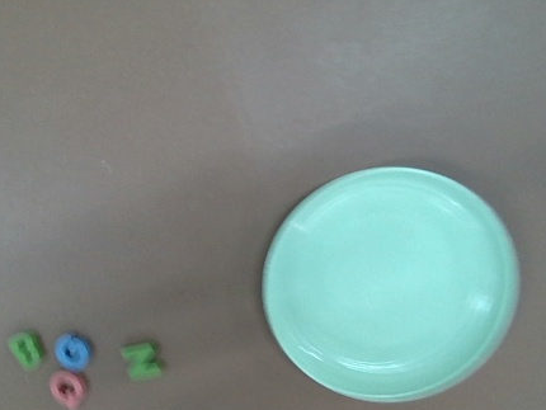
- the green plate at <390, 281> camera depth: 41.7 cm
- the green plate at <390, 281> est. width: 20.3 cm
